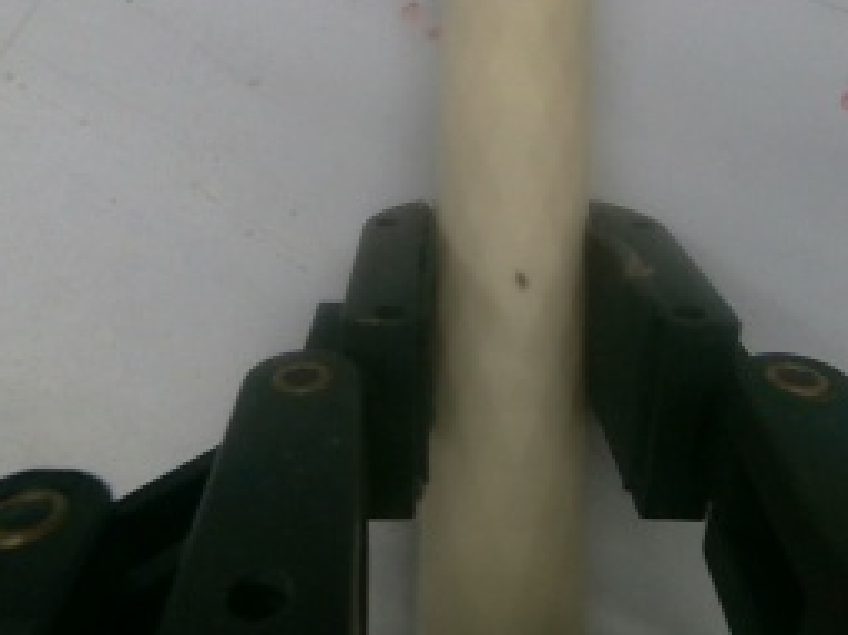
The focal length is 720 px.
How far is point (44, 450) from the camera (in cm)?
10.5
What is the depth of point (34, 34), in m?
0.124
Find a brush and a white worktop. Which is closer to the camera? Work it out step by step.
Brush: pixel (510, 147), depth ≈ 9.2 cm
White worktop: pixel (44, 98), depth ≈ 12.1 cm
Comparison: 9.2 < 12.1
Closer to the camera: brush
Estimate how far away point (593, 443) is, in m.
0.093
